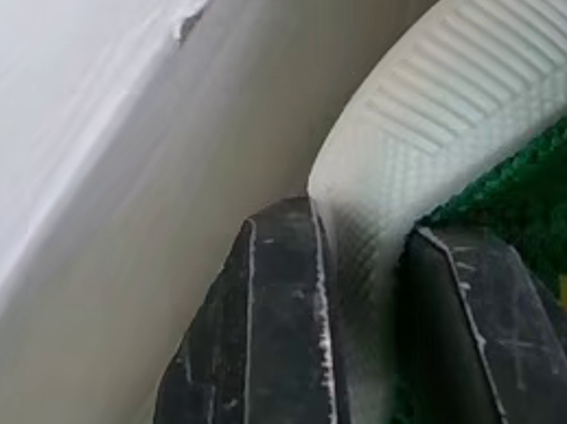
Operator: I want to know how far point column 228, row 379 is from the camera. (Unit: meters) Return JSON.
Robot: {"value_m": 0.067}
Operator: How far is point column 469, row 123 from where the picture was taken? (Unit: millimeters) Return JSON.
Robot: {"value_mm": 91}
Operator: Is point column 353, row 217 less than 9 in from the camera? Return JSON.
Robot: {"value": true}
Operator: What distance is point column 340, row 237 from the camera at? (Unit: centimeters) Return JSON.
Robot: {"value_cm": 9.2}
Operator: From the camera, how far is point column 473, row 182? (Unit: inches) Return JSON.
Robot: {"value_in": 3.7}
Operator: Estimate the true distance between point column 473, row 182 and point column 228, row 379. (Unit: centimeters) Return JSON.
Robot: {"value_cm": 3.9}
